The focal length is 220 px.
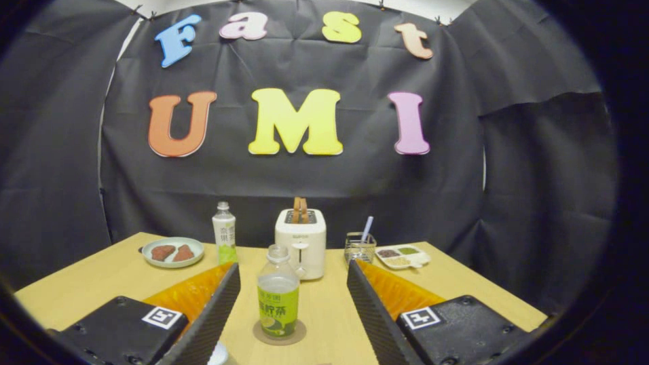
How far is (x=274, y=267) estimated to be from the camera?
263 mm

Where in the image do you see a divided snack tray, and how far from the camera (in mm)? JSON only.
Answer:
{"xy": [403, 256], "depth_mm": 606}

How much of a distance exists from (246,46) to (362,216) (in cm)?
91.5

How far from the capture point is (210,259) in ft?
1.71

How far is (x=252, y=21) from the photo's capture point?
682 millimetres

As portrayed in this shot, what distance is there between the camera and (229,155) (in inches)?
27.91

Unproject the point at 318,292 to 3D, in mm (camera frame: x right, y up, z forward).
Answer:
(-5, -282, 433)

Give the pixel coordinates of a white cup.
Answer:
[216, 357]

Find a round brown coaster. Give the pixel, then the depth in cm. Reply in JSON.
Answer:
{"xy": [297, 338], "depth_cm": 26.5}

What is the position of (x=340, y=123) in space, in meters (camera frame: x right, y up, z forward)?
(0.063, 0.247, 0.781)

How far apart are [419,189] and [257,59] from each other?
34.59 inches

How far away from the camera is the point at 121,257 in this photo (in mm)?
369

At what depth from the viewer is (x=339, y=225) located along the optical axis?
78.5 cm

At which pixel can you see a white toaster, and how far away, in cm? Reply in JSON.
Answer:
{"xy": [301, 241], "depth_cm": 46.2}

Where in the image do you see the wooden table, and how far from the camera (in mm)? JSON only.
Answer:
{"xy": [325, 328], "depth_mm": 300}

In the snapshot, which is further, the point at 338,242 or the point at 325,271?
the point at 338,242

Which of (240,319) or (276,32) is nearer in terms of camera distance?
(240,319)

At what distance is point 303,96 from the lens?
0.76 m

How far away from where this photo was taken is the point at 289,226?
0.48 m

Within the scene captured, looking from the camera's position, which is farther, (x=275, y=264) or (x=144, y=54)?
(x=144, y=54)

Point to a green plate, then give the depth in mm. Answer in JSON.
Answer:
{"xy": [174, 252], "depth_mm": 505}

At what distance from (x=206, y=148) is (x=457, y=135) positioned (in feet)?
3.38

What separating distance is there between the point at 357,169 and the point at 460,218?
0.56 metres
